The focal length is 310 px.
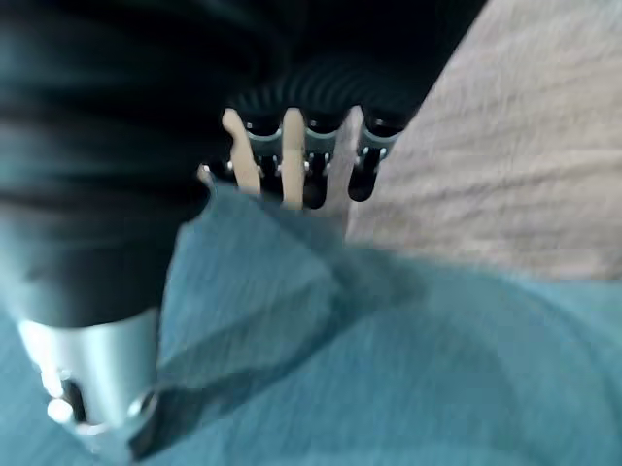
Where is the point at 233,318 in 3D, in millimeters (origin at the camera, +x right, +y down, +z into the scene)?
(-19, 22, 95)

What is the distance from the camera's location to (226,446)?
77 mm

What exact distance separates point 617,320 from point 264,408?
12.3 cm

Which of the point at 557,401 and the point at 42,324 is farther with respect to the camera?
the point at 557,401

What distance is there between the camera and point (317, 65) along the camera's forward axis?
73 millimetres

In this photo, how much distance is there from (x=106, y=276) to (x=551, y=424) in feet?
0.385

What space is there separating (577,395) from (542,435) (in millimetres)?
19

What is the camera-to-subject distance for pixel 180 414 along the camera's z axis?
8.0cm

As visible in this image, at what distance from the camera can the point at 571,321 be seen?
104 millimetres

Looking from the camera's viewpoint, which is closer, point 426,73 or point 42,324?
point 42,324

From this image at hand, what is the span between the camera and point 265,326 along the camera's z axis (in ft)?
0.308

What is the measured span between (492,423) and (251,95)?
0.108 m

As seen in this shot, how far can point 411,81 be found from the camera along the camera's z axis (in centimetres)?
8.2

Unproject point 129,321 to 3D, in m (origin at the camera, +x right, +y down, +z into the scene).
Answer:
(-0.034, 0.015, 0.063)

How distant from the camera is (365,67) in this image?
0.075m

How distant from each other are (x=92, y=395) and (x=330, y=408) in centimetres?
5.6

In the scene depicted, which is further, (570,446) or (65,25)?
(570,446)

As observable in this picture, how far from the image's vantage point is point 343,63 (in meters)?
0.073

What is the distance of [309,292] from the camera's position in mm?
100

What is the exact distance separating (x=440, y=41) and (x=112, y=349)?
99 mm

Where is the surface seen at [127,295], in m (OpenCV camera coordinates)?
(-0.033, 0.009, 0.061)
